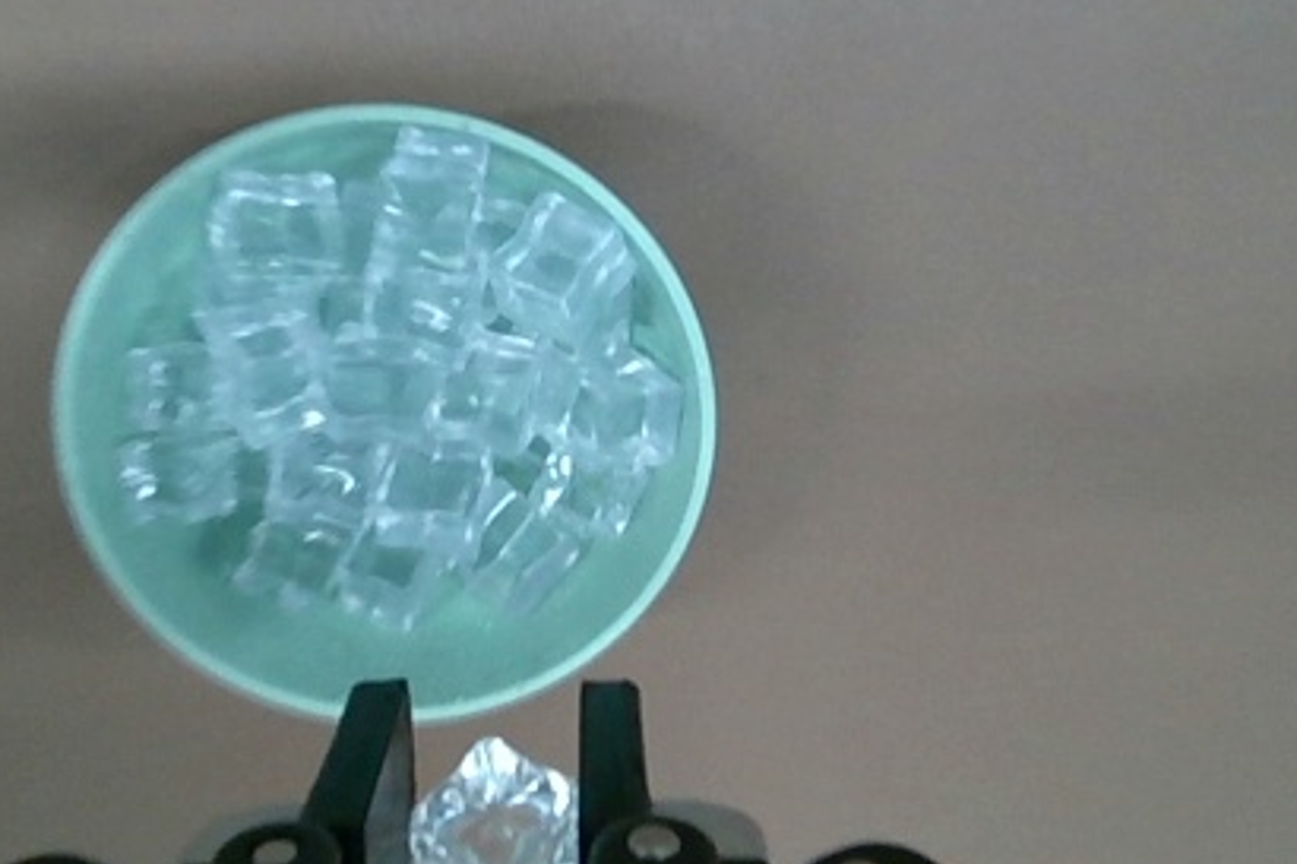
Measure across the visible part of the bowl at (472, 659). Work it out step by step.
Physical span ≈ 13.4 cm
Edges: (52, 413), (713, 413)
Span in pixels = 713 - 52 = 661 px
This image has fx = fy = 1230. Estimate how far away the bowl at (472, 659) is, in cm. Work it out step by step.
Distance from the camera = focal length * physical span / span in pixels = 1230 * 13.4 / 661 = 24.9 cm
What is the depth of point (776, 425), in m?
0.310
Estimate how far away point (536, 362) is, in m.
0.264
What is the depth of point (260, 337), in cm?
26.3
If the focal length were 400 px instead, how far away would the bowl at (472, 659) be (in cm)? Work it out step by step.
Distance from the camera = focal length * physical span / span in pixels = 400 * 13.4 / 661 = 8.1 cm
